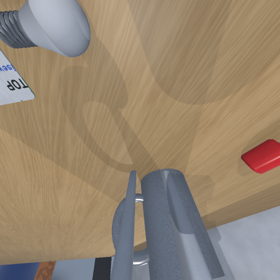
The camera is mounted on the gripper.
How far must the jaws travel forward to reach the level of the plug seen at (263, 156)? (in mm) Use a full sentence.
The along-axis distance from the fingertips to the plug seen at (263, 156) works out to 18 mm.
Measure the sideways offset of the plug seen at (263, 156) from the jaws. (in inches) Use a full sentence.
For the fingers to line up with the plug seen at (263, 156), the hand should shift 4.9 in right.
